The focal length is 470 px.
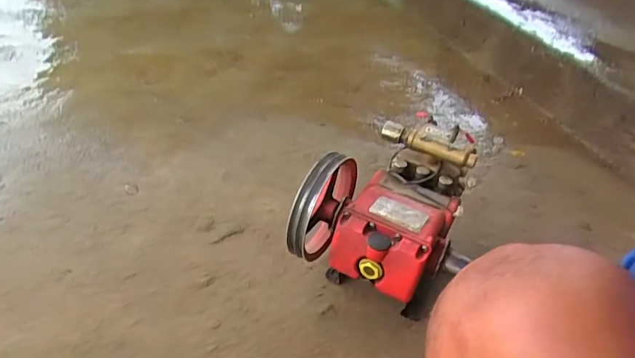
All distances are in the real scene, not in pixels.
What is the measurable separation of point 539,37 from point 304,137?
35.95 inches

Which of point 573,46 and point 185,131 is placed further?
point 573,46

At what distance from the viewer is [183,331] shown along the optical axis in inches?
28.41

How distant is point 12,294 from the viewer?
29.09 inches

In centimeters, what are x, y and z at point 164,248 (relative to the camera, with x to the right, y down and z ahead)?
(-27.9, 12.7, 85.3)

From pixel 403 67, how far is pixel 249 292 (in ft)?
3.88

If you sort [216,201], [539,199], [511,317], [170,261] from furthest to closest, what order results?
[539,199] → [216,201] → [170,261] → [511,317]

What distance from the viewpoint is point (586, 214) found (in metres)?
1.05

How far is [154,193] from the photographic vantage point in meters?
0.96

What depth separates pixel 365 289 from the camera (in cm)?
79.8

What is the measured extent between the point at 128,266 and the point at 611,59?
134.8 cm

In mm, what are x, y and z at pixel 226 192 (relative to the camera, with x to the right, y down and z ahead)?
(-188, 27, 970)

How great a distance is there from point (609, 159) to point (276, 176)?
2.910 feet

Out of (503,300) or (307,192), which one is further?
(307,192)

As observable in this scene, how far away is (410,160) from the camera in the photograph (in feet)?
2.81

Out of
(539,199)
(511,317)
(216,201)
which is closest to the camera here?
(511,317)

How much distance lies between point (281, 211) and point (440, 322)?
70.6cm

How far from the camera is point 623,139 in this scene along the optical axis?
4.046 ft

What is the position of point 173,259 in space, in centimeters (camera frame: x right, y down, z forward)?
(-25.5, 14.2, 82.6)

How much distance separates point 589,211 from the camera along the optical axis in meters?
1.05

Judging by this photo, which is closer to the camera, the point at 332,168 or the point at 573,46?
the point at 332,168

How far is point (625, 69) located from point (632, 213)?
1.551 feet

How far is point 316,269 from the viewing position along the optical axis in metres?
0.84
